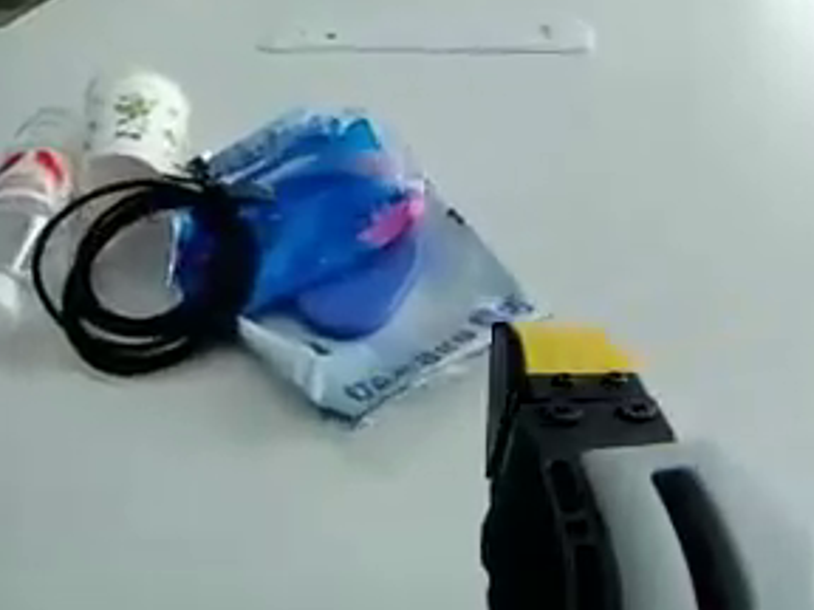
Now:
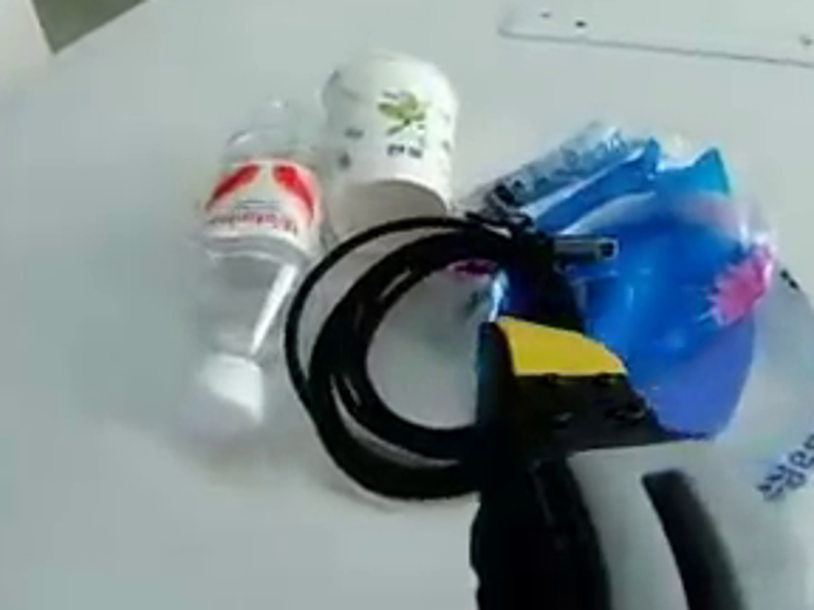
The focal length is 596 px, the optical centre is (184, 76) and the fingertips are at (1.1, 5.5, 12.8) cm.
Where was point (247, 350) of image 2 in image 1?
[9, 272]
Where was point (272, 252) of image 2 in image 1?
[24, 206]
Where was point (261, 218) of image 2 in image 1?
[19, 185]
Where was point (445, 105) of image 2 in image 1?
[173, 104]
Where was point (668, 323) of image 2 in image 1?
[331, 251]
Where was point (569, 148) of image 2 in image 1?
[270, 128]
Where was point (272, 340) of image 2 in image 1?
[25, 266]
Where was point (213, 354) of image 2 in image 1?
out of view
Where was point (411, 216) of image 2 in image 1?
[124, 179]
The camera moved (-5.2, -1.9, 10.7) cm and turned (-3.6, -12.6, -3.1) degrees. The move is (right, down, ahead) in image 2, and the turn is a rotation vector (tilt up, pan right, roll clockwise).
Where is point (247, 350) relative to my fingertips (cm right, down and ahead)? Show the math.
In image 1: (9, 272)
Lens distortion: significant, but it mostly cancels in the depth
Without the rotation = (9, 272) rotated by (3.6, 12.6, 3.1) degrees = (138, 219)
Parallax in y = 219 - 350 = -131 px
Pixels from centre = 219 - 76 = 143 px
Depth = (focal length * move down - pixels from centre * move ahead) / parallax = (596 * (-1.9) - 143 * 10.7) / (-131) = (-1132.4 - 1530.1) / (-131) = -2662.5 / (-131) = 20.3 cm
Right of the camera: about 2.3 cm
Down from the camera: about 10.2 cm
Offset = (right, down, depth) - fingertips = (2.3, 10.2, 20.3) - (1.1, 5.5, 12.8) = (1.2, 4.7, 7.5) cm
Between the fingers? no
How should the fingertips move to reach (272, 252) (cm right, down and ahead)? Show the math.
In image 1: (24, 206)
Lens distortion: too large to triangulate
Depth: about 21.7 cm
Right of the camera: about 3.4 cm
Down from the camera: about 6.7 cm
Offset = (right, down, depth) - fingertips = (3.4, 6.7, 21.7) - (1.1, 5.5, 12.8) = (2.3, 1.2, 8.9) cm
Between the fingers? no
